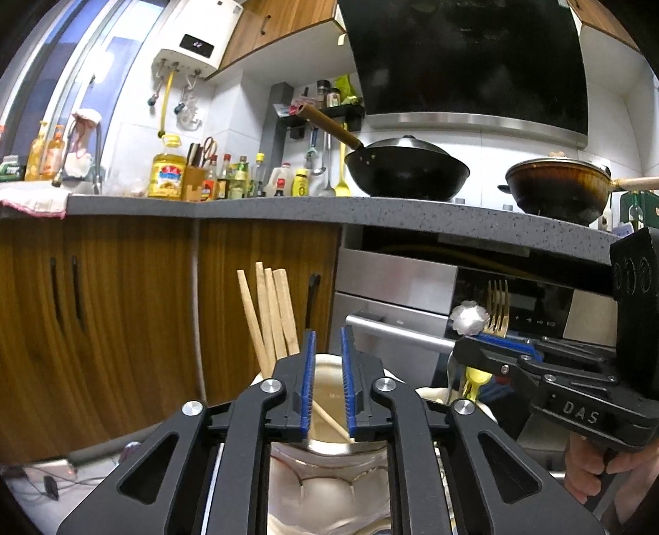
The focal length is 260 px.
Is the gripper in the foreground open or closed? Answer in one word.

Open

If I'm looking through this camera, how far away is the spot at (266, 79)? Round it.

107 centimeters

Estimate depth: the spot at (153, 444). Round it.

4 centimeters

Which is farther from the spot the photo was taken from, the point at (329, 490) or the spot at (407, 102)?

The spot at (407, 102)

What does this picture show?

A gripper with blue-edged jaws reaches toward a pale container of wooden sticks in a kitchen with wood cabinets, a grey counter and pans on top.

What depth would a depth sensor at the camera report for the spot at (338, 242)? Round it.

45 centimeters

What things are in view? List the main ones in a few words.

Gripper, pans, bottles, cabinets, oven, wooden sticks, fork, hand

